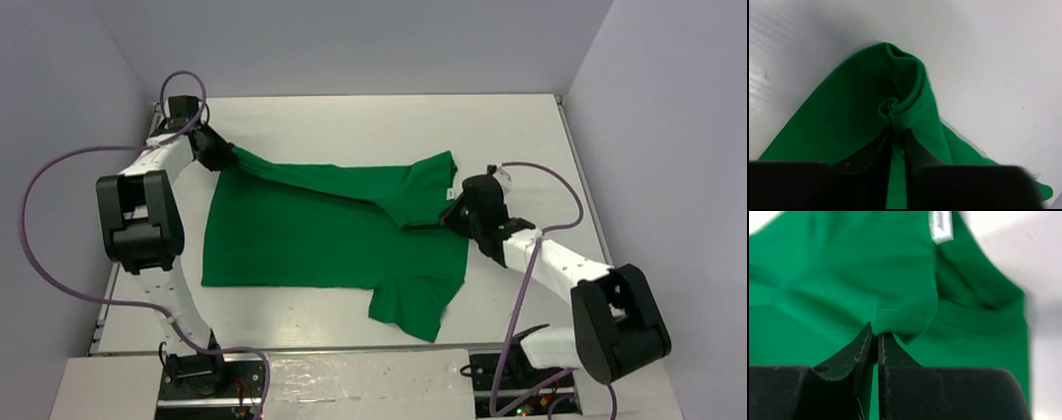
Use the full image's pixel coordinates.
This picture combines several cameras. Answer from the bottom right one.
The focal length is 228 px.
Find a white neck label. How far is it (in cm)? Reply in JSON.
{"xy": [941, 218], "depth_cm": 17.7}
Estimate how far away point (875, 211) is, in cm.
20.4
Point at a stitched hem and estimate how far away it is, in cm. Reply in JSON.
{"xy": [901, 319], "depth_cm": 13.9}
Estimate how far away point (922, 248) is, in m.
0.189
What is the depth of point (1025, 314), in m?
0.164
